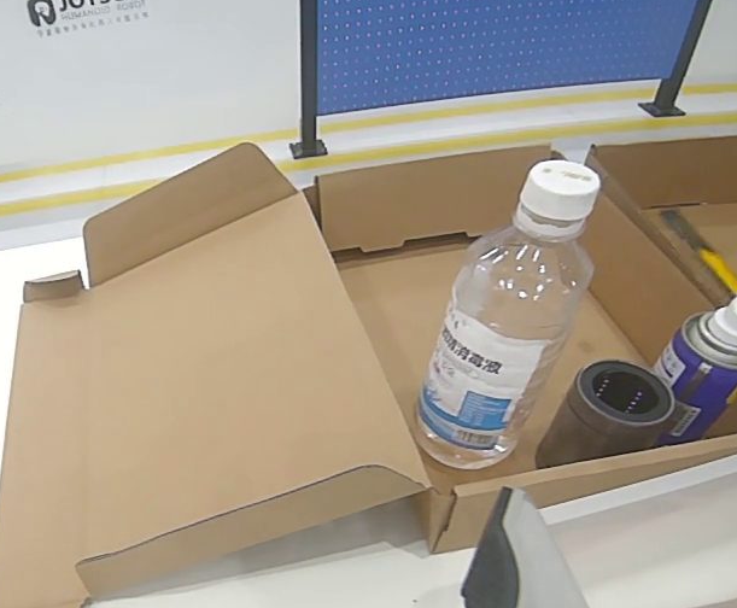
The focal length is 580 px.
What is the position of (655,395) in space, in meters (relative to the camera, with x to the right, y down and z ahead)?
(0.156, 0.052, 0.363)

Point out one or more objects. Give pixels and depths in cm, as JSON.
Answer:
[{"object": "spray can", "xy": [712, 358], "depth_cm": 35.4}, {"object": "black cylinder", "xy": [609, 407], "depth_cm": 35.0}, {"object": "bottle", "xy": [501, 329], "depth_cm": 32.4}]

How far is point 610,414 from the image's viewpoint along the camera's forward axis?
34.6 cm

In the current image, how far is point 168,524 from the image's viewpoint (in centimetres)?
30.7

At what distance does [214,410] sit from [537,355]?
0.188 meters

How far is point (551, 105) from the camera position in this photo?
2792 mm

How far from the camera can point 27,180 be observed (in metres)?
2.309

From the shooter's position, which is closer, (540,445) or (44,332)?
(540,445)

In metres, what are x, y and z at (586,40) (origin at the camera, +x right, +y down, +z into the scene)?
(0.775, -0.949, 2.666)

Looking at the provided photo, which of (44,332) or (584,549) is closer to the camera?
(584,549)

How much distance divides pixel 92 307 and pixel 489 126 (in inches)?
96.43

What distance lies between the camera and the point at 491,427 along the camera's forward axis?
36.5 centimetres

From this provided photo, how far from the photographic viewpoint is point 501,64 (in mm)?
2631

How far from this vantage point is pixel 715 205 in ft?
2.157

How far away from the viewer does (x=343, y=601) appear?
0.314 m

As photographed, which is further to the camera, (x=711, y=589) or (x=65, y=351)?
(x=65, y=351)

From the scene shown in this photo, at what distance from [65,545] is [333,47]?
234.9 centimetres

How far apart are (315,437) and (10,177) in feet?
8.157
